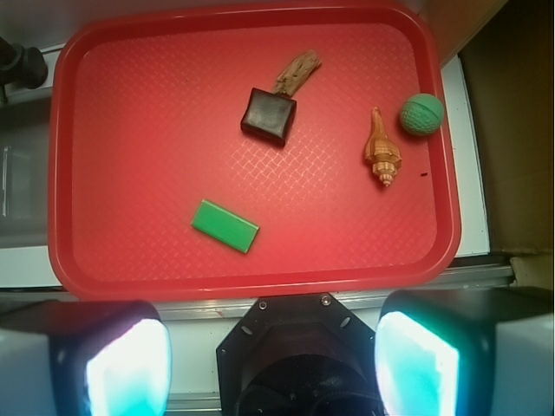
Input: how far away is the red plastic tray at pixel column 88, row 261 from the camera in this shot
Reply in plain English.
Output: That's 28.9 centimetres.
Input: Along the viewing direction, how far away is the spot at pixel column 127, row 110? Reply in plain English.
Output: Depth: 30.3 centimetres.
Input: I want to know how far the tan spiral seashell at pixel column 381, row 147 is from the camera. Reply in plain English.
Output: The tan spiral seashell at pixel column 381, row 147 sits about 27.0 centimetres away.
